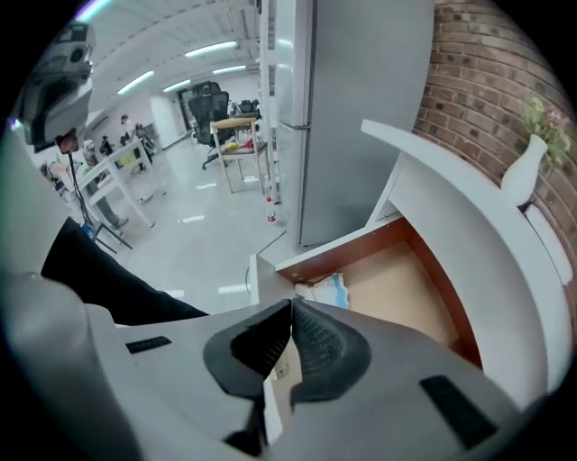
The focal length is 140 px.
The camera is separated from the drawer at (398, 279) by 24 cm.
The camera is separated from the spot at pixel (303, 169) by 52 cm.
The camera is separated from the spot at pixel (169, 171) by 195 cm.
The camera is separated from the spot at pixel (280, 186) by 102 cm.
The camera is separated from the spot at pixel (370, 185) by 64 cm.
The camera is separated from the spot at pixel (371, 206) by 76 cm.
